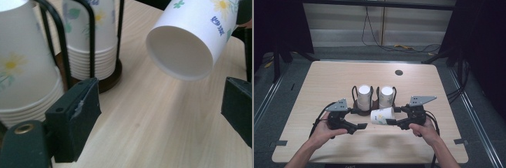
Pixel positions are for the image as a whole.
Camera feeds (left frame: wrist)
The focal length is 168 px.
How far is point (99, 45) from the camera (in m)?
0.202
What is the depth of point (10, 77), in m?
0.122
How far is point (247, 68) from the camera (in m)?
0.366
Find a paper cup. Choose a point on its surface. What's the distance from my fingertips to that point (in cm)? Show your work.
Where the fingertips would meet: pixel (159, 87), depth ~ 11.4 cm
Paper cup: pixel (197, 30), depth ~ 10.8 cm
Ahead = object depth - fingertip depth = 10.8 - 11.4 = -0.6 cm
Right of the fingertips ~ 2.4 cm
Down from the fingertips ~ -3.7 cm
Straight-line distance = sqrt(ahead**2 + right**2 + down**2) = sqrt((-0.6)**2 + 2.4**2 + (-3.7)**2) = 4.5 cm
